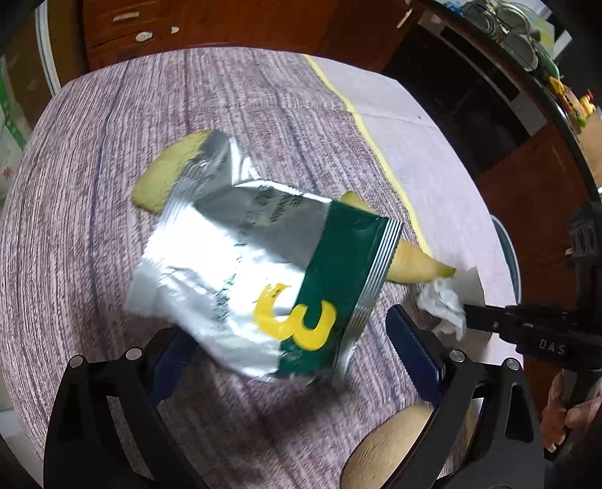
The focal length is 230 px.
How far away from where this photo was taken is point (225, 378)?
10.6 centimetres

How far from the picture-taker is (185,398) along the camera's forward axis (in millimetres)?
95

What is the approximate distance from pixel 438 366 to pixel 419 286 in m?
0.12

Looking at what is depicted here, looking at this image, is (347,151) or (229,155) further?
(347,151)

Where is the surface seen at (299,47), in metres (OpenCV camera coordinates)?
(0.032, -1.141, 0.976)

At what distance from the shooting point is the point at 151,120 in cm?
14.6

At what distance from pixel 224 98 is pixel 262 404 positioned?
9.47 inches

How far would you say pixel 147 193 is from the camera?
12.1cm

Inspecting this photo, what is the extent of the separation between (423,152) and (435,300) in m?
0.20

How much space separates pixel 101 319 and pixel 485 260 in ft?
1.24

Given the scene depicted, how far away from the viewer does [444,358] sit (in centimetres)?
6.5

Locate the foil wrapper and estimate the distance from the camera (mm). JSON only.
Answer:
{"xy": [263, 278], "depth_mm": 111}

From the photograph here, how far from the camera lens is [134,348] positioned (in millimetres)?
67

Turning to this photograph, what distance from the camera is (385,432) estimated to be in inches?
4.28

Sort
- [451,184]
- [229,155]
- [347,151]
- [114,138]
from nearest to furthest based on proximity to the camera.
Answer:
[229,155]
[114,138]
[347,151]
[451,184]

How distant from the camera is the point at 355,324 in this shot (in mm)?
132

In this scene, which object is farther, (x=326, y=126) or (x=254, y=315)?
(x=326, y=126)

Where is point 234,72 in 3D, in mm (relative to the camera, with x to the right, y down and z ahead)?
(-66, -191, 198)
